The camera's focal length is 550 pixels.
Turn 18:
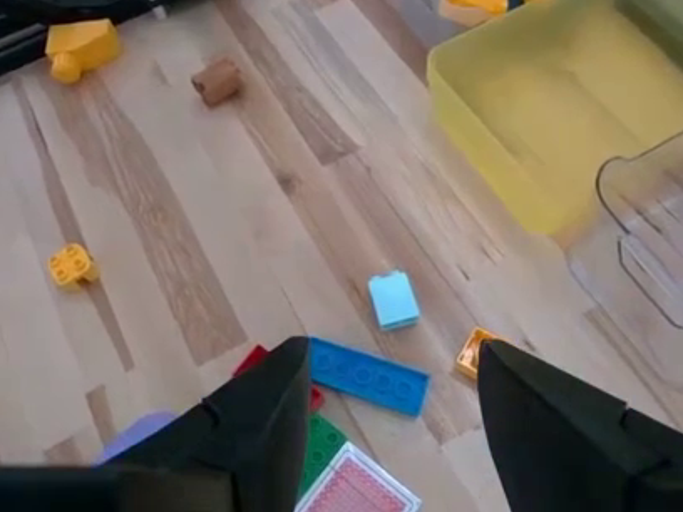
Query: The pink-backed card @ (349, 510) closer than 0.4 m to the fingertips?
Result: yes
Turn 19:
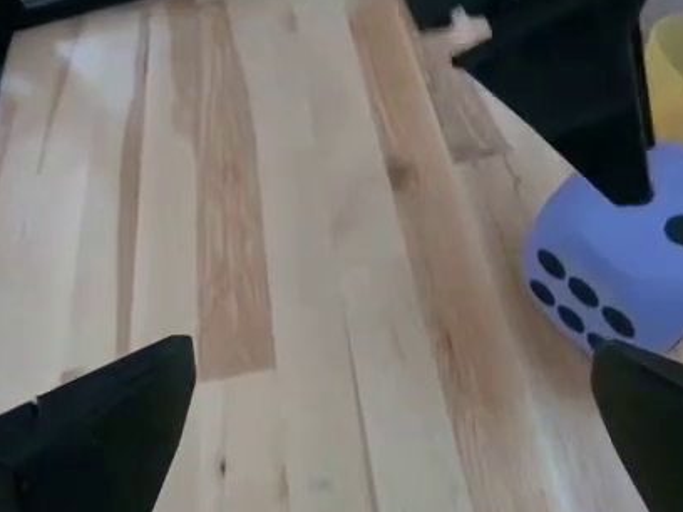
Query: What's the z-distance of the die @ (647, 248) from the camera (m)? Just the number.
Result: 0.222
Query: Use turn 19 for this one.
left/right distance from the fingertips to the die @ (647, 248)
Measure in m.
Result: 0.113 to the right
